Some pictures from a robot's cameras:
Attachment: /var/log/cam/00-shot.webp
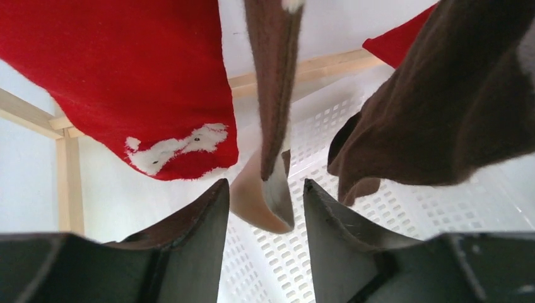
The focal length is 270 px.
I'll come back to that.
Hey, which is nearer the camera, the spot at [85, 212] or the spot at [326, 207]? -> the spot at [326, 207]
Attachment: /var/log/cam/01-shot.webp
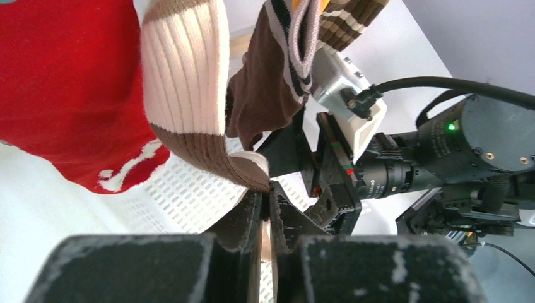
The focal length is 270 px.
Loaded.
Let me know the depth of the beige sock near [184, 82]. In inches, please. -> around 4.5 inches
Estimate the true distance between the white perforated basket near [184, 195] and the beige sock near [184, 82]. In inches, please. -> around 12.7 inches
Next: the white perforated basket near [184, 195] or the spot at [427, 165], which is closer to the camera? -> the spot at [427, 165]
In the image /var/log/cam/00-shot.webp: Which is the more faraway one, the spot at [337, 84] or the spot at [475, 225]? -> the spot at [475, 225]
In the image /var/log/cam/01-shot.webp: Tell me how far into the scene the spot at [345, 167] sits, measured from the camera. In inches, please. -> around 7.7 inches
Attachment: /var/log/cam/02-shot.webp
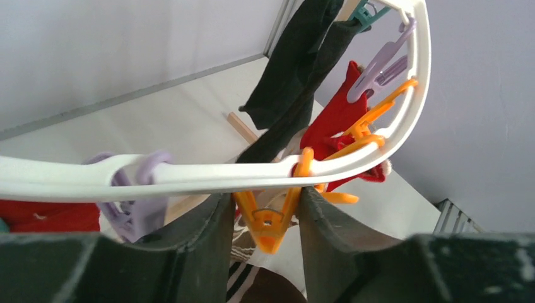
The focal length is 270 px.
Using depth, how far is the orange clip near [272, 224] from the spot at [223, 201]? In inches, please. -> around 1.3 inches
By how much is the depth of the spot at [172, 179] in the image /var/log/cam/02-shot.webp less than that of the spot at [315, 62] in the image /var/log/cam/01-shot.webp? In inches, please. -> 3.7 inches
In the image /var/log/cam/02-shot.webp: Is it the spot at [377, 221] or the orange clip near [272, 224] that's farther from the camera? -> the spot at [377, 221]
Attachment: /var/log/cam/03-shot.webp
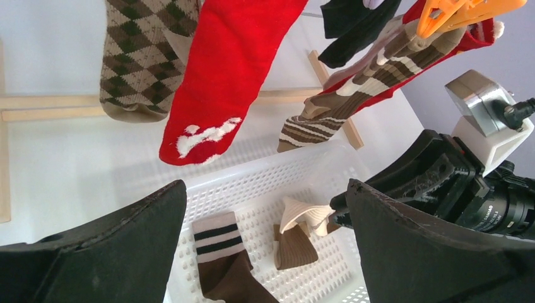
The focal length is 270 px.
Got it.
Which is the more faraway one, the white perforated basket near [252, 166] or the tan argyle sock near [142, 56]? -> the white perforated basket
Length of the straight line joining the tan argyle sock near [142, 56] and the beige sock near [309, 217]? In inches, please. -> around 12.6 inches
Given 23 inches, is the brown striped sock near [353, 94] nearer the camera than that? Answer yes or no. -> yes
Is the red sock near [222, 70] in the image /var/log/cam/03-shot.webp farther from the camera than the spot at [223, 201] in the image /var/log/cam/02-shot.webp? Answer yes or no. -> yes
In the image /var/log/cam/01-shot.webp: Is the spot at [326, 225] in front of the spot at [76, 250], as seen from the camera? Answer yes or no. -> no
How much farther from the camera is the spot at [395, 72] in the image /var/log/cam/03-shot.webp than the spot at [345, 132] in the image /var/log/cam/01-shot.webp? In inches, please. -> 2.3 inches
